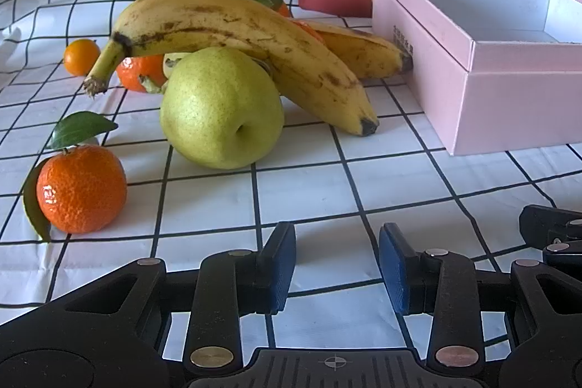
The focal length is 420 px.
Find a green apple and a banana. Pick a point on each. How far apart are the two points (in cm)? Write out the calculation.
Green apple: pixel (222, 108), depth ≈ 17.8 cm
Banana: pixel (173, 18), depth ≈ 19.2 cm
Offset in the image plane ≈ 5.7 cm
Depth offset = 19.2 − 17.8 = 1.4 cm
Total distance = √(offset in the image plane² + depth offset²) = √(5.7² + 1.4²) = 5.9 cm
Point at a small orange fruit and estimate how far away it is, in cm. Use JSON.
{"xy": [80, 186], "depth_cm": 15.4}
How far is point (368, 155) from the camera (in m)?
0.222
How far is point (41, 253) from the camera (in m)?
0.155
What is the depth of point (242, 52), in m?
0.195
